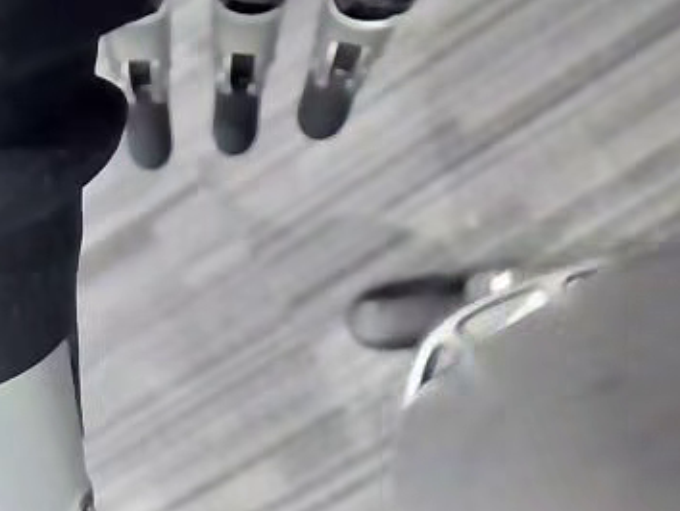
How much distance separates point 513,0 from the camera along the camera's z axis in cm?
70.0

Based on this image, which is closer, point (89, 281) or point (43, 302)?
point (43, 302)

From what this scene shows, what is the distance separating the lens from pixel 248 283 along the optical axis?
65.8 centimetres

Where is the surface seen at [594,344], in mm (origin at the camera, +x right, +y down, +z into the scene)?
(60, 22, 151)

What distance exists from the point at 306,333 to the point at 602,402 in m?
0.526

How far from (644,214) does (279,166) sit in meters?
0.388

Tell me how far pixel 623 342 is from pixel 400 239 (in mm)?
517

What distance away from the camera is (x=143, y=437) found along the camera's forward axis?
0.632 meters

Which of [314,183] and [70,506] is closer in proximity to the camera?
[70,506]

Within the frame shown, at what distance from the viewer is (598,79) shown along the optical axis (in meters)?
0.682

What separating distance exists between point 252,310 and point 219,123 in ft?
1.636

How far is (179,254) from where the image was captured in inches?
26.18

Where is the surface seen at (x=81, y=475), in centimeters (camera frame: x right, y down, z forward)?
(-3.2, 2.7, 6.7)

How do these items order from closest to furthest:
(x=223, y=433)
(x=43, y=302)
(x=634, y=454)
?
(x=43, y=302) → (x=634, y=454) → (x=223, y=433)

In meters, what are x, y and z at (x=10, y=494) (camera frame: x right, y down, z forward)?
(-0.035, 0.026, 0.057)

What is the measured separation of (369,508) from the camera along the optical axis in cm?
62.4

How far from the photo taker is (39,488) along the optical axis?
2.36 inches

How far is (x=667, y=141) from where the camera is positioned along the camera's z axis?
2.196 ft

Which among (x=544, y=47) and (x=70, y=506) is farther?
(x=544, y=47)

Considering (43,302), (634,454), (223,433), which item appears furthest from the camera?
(223,433)

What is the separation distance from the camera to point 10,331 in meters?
0.059

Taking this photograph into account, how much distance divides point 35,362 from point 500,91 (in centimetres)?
68.3
